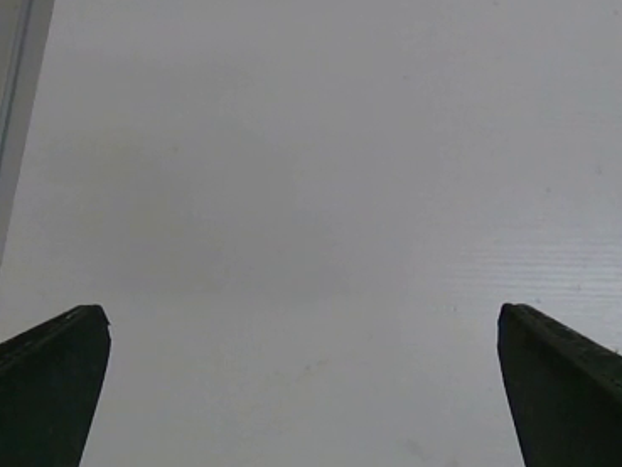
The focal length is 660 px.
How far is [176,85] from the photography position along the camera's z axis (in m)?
0.438

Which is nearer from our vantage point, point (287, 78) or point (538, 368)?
point (538, 368)

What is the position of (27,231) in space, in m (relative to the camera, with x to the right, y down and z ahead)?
(-0.178, -0.001, 0.418)

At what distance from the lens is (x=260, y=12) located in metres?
0.449

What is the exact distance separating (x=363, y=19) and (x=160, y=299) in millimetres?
225

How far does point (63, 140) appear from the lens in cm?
43.4

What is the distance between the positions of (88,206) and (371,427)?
0.725 ft

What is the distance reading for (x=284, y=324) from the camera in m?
0.386

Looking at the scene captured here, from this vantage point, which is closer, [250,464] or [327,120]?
[250,464]

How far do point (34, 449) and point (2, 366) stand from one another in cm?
1.9

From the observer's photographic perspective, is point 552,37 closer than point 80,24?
Yes

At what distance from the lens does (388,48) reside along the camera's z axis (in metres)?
0.432

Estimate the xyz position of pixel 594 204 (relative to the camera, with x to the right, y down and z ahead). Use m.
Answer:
(0.169, -0.017, 0.389)

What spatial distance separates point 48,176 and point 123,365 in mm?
135

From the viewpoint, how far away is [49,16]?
47.0cm

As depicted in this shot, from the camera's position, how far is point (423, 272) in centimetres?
38.7

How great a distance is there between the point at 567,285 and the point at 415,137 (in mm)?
127

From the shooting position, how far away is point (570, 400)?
10.5cm

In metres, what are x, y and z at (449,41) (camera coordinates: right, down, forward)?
(0.090, -0.125, 0.430)

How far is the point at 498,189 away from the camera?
398 mm

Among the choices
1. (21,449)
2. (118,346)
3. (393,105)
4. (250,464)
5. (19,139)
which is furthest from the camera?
(19,139)

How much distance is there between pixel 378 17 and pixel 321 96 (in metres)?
0.069

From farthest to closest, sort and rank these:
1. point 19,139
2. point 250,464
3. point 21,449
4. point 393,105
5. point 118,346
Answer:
1. point 19,139
2. point 393,105
3. point 118,346
4. point 250,464
5. point 21,449
